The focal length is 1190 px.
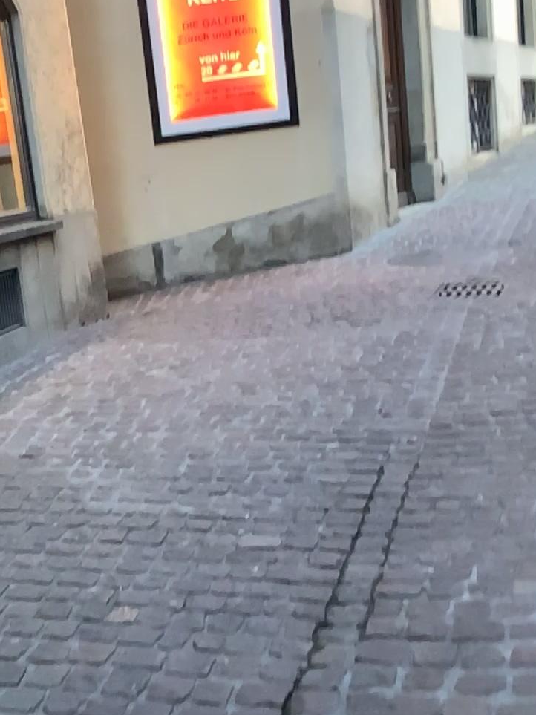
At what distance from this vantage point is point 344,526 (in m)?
3.46

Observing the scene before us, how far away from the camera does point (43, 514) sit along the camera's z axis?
3623 mm

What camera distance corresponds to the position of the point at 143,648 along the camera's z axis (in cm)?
272

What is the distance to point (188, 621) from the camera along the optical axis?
286 centimetres

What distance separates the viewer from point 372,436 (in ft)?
14.0

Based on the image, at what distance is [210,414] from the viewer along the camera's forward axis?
4.67 meters
